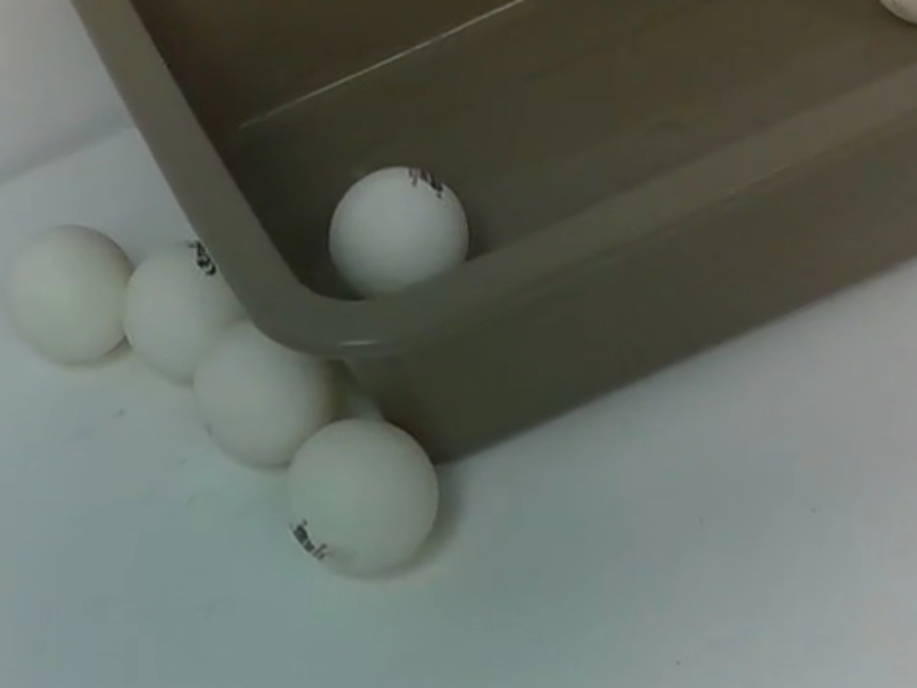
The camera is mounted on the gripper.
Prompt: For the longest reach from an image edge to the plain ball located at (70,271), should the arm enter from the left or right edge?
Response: Right.

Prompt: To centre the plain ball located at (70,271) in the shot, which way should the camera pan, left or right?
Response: Left.

